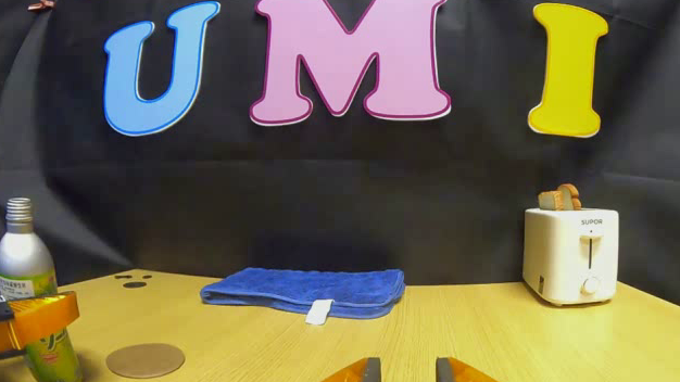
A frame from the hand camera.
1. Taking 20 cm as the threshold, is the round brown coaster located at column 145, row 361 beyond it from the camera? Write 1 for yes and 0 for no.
1
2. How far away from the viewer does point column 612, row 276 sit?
I'd say 39.6 cm.
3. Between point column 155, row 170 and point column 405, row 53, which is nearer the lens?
Point column 405, row 53.
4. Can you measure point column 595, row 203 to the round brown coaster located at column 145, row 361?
It comes to 80.4 cm.
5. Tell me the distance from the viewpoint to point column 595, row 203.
Estimated at 55.6 cm.
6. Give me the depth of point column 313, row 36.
Close to 60.2 cm.
